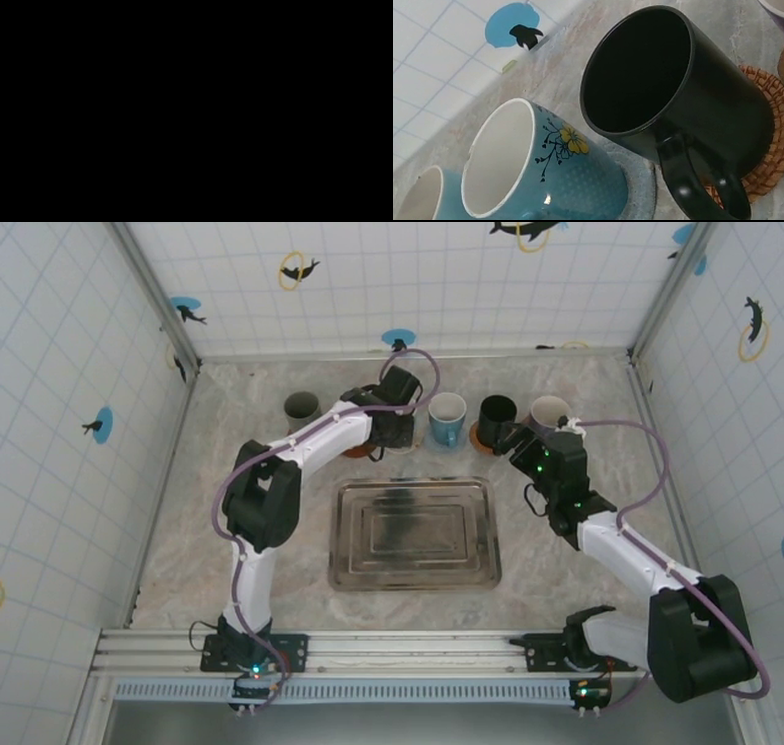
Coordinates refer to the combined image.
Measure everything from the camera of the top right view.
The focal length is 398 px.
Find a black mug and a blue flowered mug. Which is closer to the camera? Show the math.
Black mug: at (677, 97), depth ~ 18.7 cm
Blue flowered mug: at (541, 168), depth ~ 23.9 cm
Compare the depths: 18.7 < 23.9
Closer: black mug
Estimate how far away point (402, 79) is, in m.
0.604
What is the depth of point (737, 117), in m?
0.221
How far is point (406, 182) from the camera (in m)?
0.655
